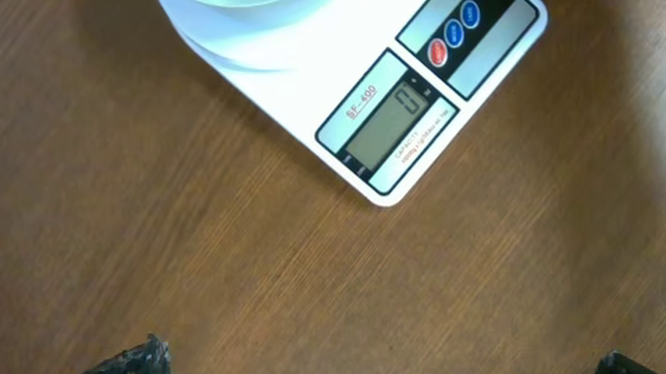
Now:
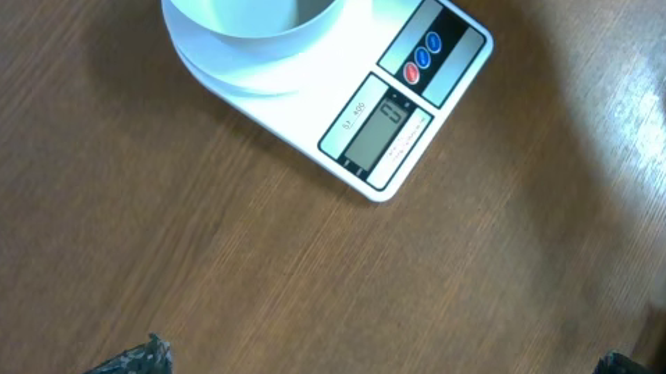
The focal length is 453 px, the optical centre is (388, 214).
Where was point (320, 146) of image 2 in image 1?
[318, 136]
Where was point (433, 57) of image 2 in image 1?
[467, 34]
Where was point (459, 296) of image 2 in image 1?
[464, 325]
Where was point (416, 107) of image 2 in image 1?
[438, 96]
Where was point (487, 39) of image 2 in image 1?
[540, 13]
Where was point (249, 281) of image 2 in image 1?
[232, 279]
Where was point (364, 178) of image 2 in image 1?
[367, 179]
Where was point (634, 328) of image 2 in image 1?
out of view
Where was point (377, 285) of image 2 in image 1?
[371, 301]
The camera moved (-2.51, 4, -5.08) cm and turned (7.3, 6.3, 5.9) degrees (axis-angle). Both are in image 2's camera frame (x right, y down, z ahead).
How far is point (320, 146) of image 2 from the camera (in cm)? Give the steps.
Match in image 1: (318, 136)
Lens distortion: small
Corrected for the turn = (318, 136) rotated by (-7.3, -6.3, -5.9) degrees = (262, 203)
Shift in x = 262 − 320 = -58 px
Pixels from centre = 262 − 388 = -126 px
Depth = (focal length × move right − pixels from centre × move ahead) / shift = (453 × (-2.51) − (-126) × (-5.08)) / (-58) = (-1137.03 − 640.08) / (-58) = -1777.11 / (-58) = 30.6 cm
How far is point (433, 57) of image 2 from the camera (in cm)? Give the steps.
Match in image 1: (467, 34)
Lens distortion: small
Corrected for the turn = (467, 34) rotated by (-7.3, -6.3, -5.9) degrees = (399, 95)
Shift in y = 95 − 57 = 38 px
Pixels from centre = 95 − 214 = -119 px
Depth = (focal length × move down − pixels from centre × move ahead) / shift = (453 × 4 − (-119) × (-5.08)) / 38 = (1812 − 604.52) / 38 = 1207.48 / 38 = 31.8 cm
